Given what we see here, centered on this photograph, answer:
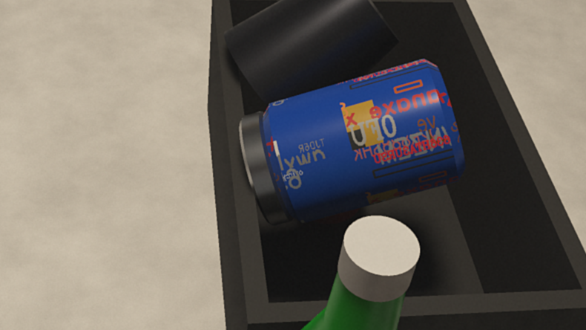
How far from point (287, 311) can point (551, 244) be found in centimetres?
17.3

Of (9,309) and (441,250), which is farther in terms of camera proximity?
(441,250)

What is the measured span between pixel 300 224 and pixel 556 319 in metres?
0.22

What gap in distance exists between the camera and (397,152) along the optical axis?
0.47 meters

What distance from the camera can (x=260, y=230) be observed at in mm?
625

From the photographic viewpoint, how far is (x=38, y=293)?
56.8 cm

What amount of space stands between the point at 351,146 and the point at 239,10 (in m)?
0.21

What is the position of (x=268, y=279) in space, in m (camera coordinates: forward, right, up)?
(0.594, -0.018, -0.081)

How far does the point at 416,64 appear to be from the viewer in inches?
19.31

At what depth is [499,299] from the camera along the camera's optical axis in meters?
0.45

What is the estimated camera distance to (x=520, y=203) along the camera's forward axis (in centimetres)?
54.2

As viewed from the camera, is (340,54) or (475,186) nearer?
(340,54)

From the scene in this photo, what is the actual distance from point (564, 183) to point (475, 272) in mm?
138

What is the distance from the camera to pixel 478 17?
860mm

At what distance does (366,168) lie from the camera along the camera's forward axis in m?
0.48

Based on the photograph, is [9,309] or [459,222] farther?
[459,222]

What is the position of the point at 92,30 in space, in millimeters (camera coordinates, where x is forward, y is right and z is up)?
(778, -188, 125)
